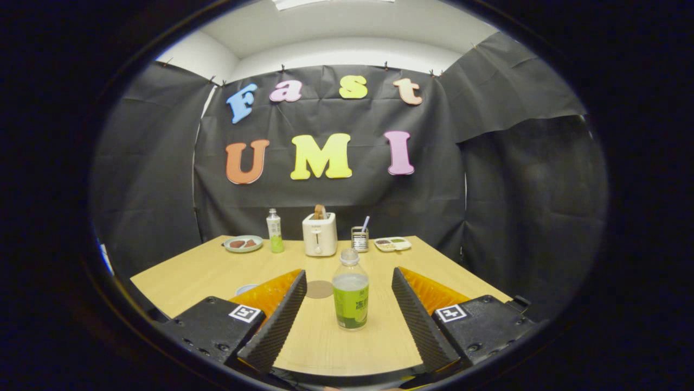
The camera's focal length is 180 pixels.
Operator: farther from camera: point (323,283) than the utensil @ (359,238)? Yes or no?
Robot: no
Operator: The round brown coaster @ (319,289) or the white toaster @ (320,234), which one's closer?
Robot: the round brown coaster
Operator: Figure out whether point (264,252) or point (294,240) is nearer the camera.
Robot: point (264,252)
